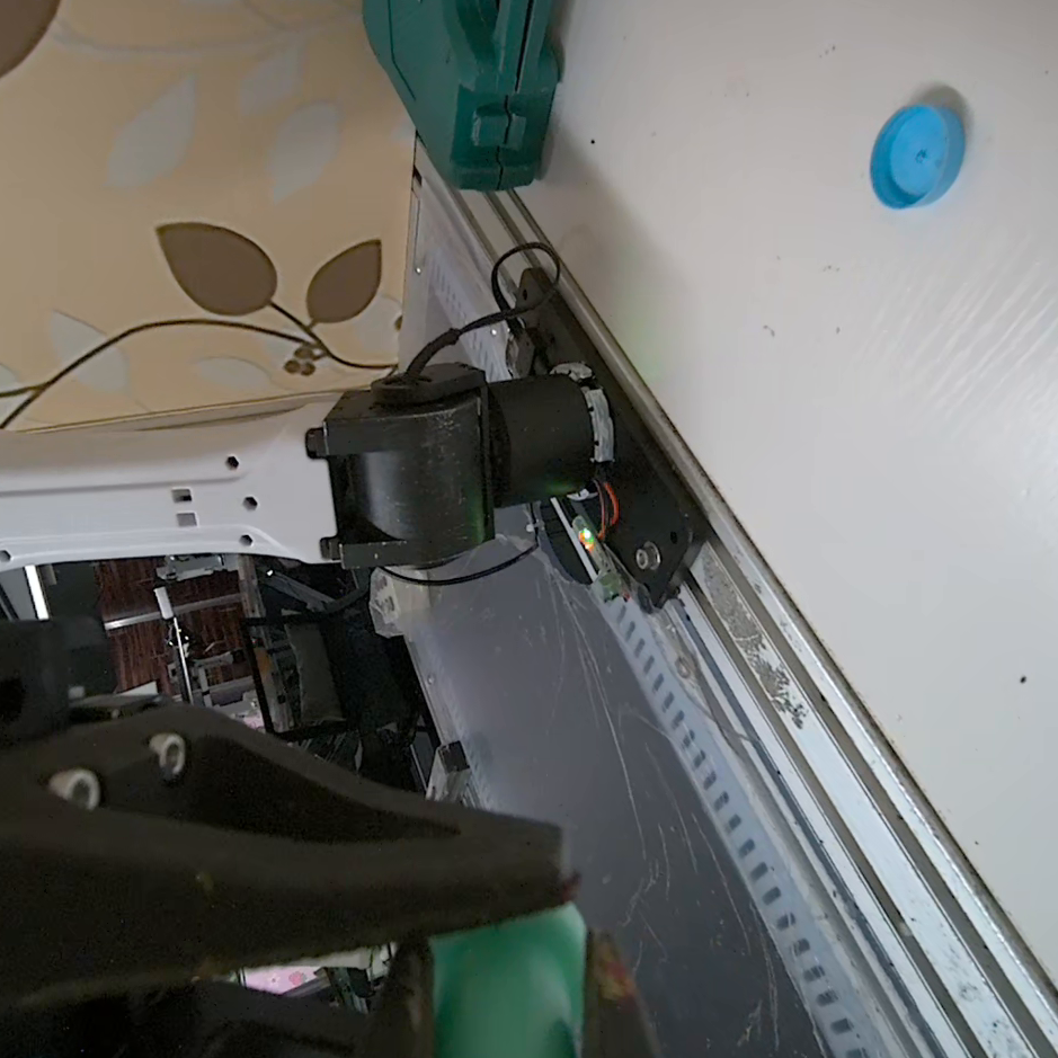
Q1. If a depth cutoff kept only the closer of the blue cap at x=915, y=156 and the stamp, would the blue cap at x=915, y=156 be kept?
A1. no

Q2. If the blue cap at x=915, y=156 is towed to the right on screen, is it being pulled toward the stamp?
A2. no

Q3. Which of the stamp or the blue cap at x=915, y=156 survives longer if the picture is cropped upward from its bottom?
A3. the blue cap

Q4. If this photo were flipped upside down, would the stamp appear above the blue cap at x=915, y=156?
A4. yes

Q5. Someone sharing the camera's viewpoint is told to glance toward the blue cap at x=915, y=156. With 12 o'clock straight ahead, should they glance nearer 9 o'clock or 3 o'clock?
A5. 3 o'clock

